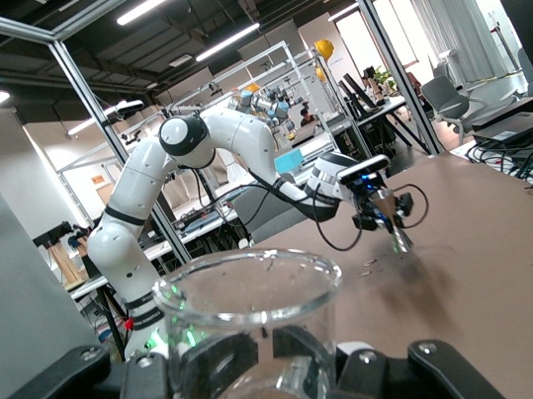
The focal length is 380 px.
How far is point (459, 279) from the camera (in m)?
0.717
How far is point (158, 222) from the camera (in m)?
1.658
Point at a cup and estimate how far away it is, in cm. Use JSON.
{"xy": [249, 325], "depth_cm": 9.9}
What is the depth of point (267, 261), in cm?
14.2
